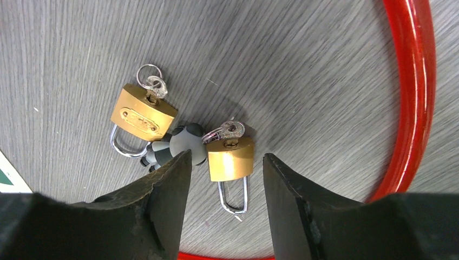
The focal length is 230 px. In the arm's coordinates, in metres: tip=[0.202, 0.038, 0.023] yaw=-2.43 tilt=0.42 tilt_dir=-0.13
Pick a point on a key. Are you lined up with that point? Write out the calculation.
Key: at (230, 130)
Going straight down, the gripper lands at: (225, 157)
Gap right in the picture: about 0.000 m
Gap up in the picture: about 0.017 m
Picture right, in the arm's axes = (cos(yaw), sin(yaw)) = (cos(-2.43), sin(-2.43)) = (-0.757, -0.653)
Picture up, in the arm's axes = (-sin(yaw), cos(yaw)) = (0.653, -0.757)
Move = gap right * picture right + gap up * picture up = 0.000 * (-0.757, -0.653) + 0.017 * (0.653, -0.757) = (0.011, -0.013) m
Goal = tip + move = (0.202, 0.038) + (0.011, -0.013) = (0.213, 0.025) m
Distance to move = sqrt(0.011^2 + (-0.013)^2) = 0.017 m
Lined up (within 0.02 m)? 0.017 < 0.02, so yes
